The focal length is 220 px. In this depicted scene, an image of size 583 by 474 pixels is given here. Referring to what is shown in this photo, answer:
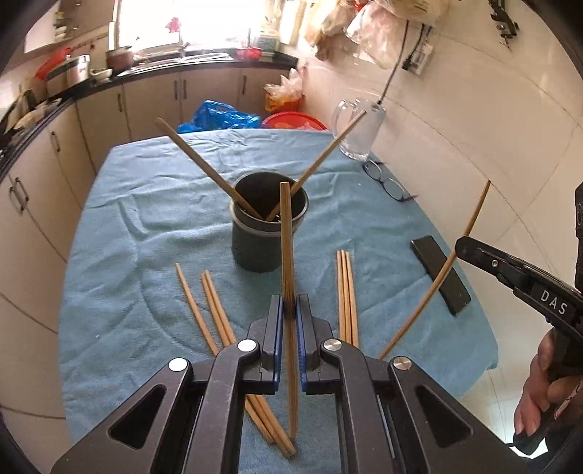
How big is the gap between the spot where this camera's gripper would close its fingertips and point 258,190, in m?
0.161

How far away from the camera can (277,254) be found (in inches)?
10.31

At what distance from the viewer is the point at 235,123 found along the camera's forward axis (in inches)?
26.42

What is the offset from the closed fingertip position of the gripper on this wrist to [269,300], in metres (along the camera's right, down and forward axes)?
(-0.025, 0.034, 0.133)

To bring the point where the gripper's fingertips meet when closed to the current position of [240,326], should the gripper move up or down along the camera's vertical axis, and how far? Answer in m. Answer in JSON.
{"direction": "down", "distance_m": 0.059}

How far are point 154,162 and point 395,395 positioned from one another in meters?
0.501

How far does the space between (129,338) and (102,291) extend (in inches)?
3.13

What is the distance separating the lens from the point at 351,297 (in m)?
0.284

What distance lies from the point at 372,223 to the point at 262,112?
50.34 inches

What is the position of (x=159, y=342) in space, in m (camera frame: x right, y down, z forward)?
(-0.145, 0.110, 0.201)

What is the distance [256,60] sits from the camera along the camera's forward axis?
103.7 centimetres

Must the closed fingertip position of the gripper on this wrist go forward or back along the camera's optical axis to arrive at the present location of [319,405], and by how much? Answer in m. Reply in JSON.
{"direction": "forward", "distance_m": 0.064}

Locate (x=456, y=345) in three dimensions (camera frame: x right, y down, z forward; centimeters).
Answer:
(26.9, 16.6, 26.0)

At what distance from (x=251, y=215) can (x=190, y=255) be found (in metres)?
0.115

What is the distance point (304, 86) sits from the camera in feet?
3.481

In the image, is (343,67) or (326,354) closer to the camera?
(326,354)

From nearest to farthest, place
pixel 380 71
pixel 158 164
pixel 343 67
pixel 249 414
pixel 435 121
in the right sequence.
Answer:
1. pixel 249 414
2. pixel 158 164
3. pixel 435 121
4. pixel 380 71
5. pixel 343 67

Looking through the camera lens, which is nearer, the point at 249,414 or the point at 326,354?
the point at 326,354

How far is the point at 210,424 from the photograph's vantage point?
0.126ft

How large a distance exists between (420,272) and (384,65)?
63.3 cm

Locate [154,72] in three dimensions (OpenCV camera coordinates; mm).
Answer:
(-765, -965, 813)

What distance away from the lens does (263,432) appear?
0.164 metres

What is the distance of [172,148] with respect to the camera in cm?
41.9

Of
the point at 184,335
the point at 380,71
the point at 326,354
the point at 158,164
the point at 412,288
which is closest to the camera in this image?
the point at 326,354

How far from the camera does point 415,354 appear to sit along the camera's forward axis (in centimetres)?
24.7

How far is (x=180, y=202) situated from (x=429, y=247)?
0.456 metres

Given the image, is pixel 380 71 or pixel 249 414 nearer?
pixel 249 414
